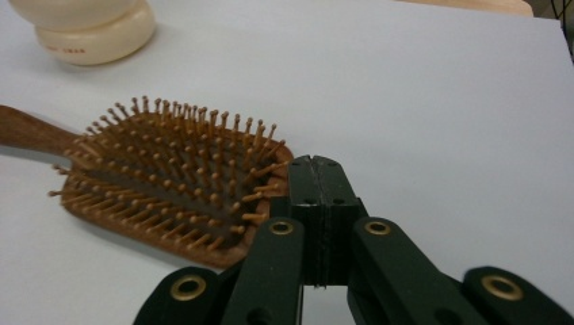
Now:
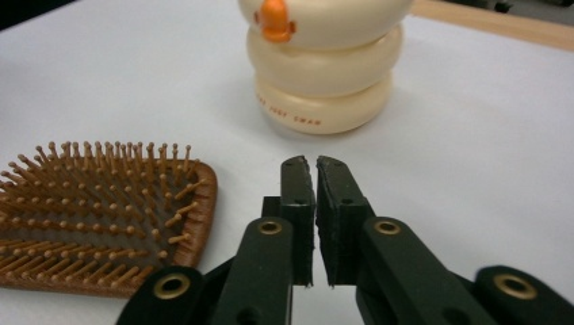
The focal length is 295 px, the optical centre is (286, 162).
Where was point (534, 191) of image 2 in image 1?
[240, 71]
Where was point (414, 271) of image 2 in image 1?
on the gripper
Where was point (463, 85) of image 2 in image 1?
[220, 19]
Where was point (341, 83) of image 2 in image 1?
[83, 14]
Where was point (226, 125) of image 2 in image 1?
[22, 71]
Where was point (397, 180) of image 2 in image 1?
[149, 82]
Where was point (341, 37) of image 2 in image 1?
out of view
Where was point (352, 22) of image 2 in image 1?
out of view
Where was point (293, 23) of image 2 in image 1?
out of view
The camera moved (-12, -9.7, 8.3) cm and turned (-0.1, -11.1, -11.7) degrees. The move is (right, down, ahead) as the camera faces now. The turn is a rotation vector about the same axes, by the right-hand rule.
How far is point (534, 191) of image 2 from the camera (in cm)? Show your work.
Match in image 1: (240, 71)
Lens distortion: small
Corrected for the turn = (240, 71) rotated by (0.1, 11.1, 11.7) degrees = (316, 69)
Shift in x = 316 - 534 = -218 px
Pixels from centre = 316 - 286 = 30 px
Depth = (focal length × move right - pixels from centre × move ahead) / shift = (295 × (-12) - 30 × 8.3) / (-218) = (-3540 - 249) / (-218) = -3789 / (-218) = 17.4 cm
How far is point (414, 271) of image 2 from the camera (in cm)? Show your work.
Match in image 1: it moves with the camera, so can't triangulate
Estimated depth ≈ 5.5 cm
